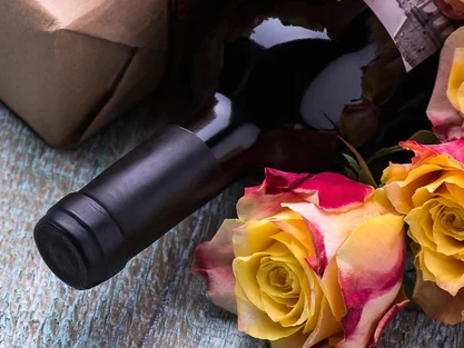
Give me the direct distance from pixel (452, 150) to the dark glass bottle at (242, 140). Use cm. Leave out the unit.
8.0
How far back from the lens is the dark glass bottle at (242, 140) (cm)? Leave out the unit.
47.0
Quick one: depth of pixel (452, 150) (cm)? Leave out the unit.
41.6
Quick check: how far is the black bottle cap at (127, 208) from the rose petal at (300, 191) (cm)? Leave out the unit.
5.6
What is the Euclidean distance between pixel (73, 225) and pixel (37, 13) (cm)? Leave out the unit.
8.6
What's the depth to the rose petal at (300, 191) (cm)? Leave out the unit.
43.5
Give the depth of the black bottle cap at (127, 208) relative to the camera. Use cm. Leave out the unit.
42.6
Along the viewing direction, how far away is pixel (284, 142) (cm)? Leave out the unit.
47.8
